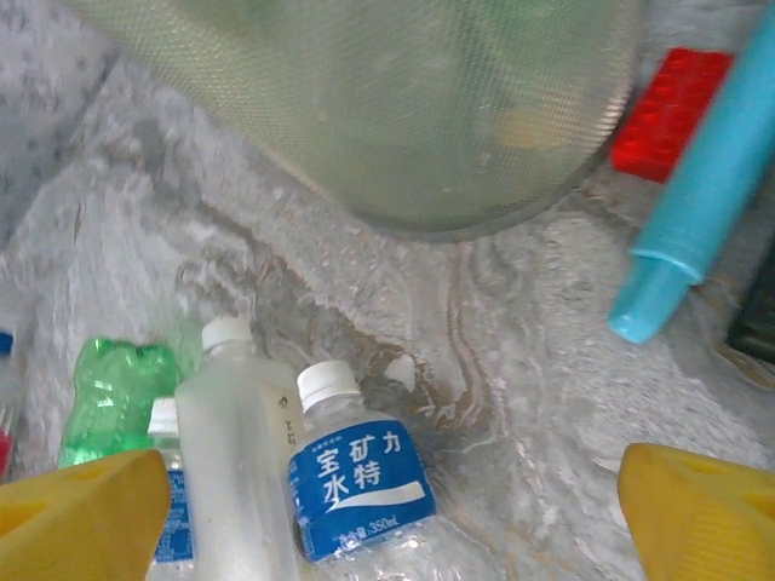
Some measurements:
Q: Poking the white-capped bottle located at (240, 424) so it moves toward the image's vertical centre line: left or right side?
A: Left.
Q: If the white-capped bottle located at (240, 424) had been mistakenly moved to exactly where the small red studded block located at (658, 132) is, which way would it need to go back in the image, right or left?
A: Left.
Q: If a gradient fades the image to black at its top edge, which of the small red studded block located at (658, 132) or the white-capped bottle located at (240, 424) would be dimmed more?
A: The small red studded block.
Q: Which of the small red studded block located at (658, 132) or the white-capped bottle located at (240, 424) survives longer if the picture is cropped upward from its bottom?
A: The small red studded block.
